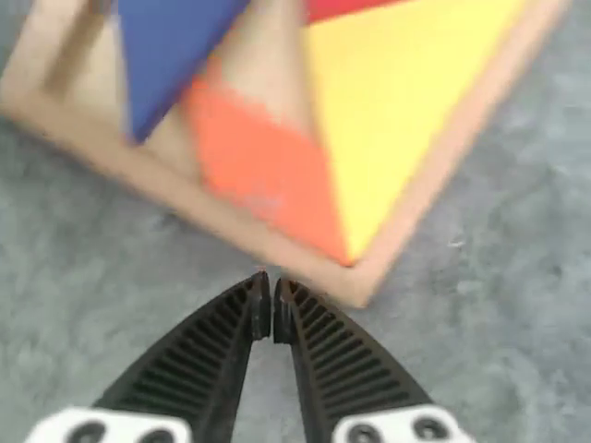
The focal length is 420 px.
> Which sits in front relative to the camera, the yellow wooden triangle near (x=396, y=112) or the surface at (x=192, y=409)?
surface at (x=192, y=409)
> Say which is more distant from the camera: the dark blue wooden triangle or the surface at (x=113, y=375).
surface at (x=113, y=375)
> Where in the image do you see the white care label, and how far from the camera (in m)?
No white care label visible
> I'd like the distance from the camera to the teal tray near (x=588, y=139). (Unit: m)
Teal tray not visible
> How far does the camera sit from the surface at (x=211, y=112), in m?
0.119
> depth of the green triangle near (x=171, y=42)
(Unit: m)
Not in view
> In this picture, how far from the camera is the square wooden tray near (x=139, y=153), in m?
0.120
